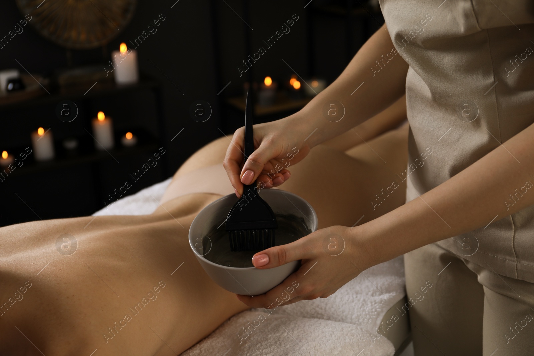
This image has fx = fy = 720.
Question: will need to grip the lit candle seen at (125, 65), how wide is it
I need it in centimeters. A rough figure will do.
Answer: approx. 6 centimeters

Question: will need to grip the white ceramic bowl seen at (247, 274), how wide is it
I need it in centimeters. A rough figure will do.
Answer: approx. 15 centimeters

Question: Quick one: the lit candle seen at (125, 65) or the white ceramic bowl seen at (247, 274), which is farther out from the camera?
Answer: the lit candle

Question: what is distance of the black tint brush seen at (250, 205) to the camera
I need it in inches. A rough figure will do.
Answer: approx. 34 inches

